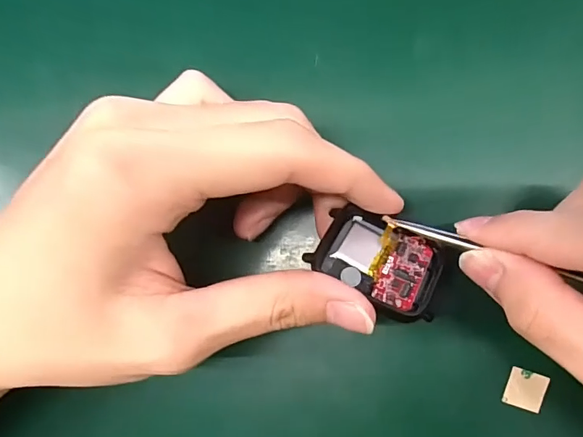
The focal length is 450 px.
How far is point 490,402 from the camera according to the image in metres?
0.16

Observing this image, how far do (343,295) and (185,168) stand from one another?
0.192 feet

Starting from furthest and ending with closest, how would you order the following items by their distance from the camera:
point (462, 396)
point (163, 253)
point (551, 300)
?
point (462, 396) > point (163, 253) > point (551, 300)

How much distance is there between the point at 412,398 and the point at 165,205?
119 millimetres

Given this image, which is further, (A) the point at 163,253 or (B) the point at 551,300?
(A) the point at 163,253

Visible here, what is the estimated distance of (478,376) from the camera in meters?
0.17

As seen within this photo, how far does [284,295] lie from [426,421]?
0.08 metres

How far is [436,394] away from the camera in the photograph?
0.554ft

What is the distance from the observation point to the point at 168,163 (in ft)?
0.41

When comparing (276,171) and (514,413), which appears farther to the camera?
(514,413)

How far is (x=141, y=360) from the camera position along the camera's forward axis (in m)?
0.14

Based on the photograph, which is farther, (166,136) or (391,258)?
(391,258)

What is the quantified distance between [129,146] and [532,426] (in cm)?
17.2

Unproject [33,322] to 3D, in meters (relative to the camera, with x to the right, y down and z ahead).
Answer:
(-0.075, 0.032, 0.148)

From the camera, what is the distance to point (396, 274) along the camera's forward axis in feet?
0.51

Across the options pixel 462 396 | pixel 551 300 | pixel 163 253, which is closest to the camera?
pixel 551 300

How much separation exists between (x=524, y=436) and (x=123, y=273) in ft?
0.52

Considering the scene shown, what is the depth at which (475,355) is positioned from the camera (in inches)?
6.59

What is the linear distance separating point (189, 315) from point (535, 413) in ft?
0.45

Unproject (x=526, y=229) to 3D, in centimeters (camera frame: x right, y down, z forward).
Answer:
(7.4, 0.3, 13.1)

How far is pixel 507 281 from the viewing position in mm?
133

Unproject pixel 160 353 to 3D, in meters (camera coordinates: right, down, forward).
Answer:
(-0.038, 0.042, 0.142)

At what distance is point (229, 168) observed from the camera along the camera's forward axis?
0.437 feet
